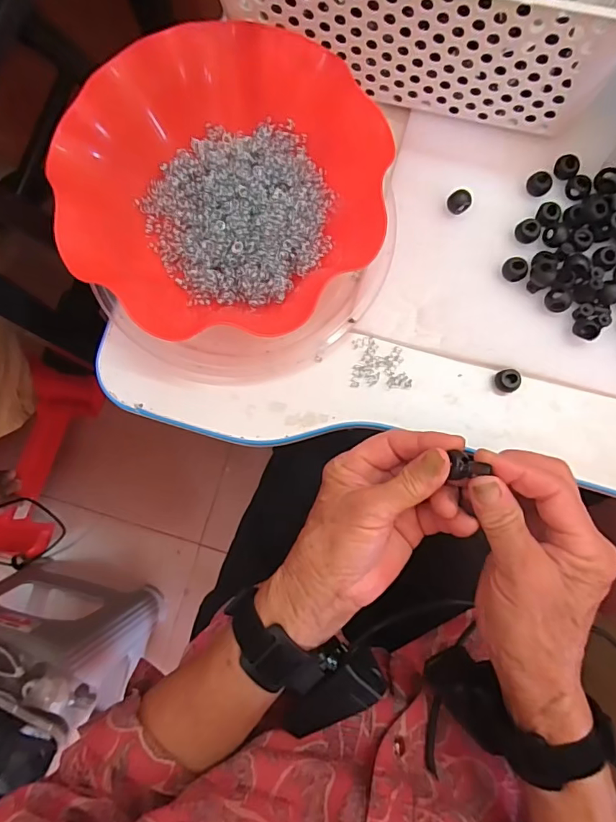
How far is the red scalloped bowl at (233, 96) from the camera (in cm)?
34.8
